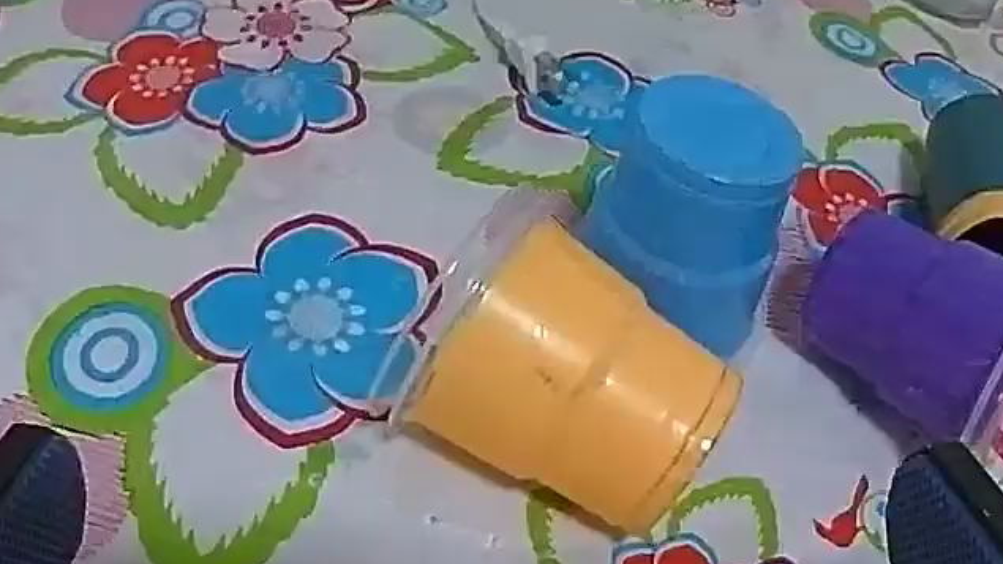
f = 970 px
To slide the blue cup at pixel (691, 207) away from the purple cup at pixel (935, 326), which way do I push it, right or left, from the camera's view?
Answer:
Left.
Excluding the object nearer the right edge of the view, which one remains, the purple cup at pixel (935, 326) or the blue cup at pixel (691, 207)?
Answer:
The blue cup.
